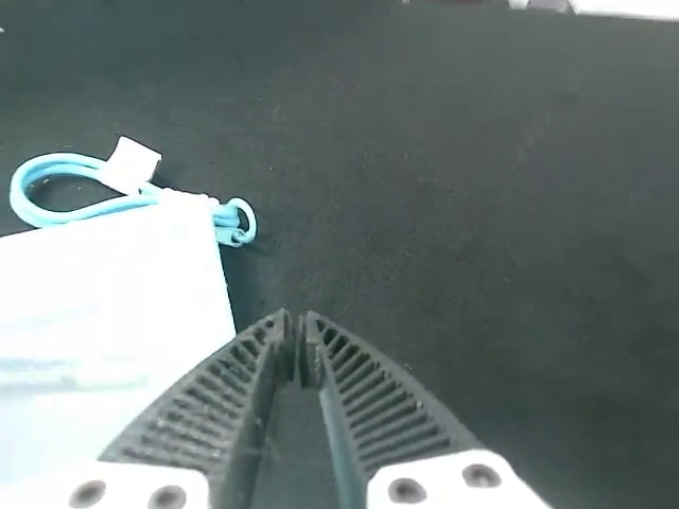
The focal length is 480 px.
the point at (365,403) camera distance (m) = 0.096
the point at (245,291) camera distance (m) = 0.244
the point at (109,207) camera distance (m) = 0.262
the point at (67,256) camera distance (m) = 0.248
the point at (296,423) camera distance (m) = 0.210
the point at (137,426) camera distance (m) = 0.088
